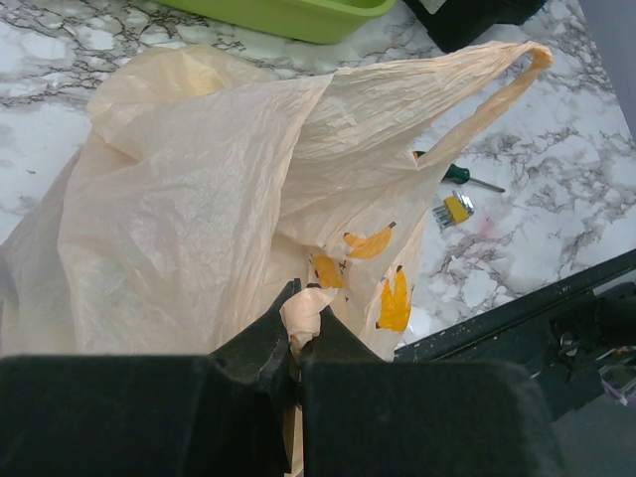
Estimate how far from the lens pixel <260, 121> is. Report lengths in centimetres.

19.9 centimetres

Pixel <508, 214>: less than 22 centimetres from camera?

no

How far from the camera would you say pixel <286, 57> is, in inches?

17.0 inches

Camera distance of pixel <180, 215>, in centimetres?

19.1 centimetres

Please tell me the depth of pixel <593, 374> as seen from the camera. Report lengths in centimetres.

51.0 centimetres

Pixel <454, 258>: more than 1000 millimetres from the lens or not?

no

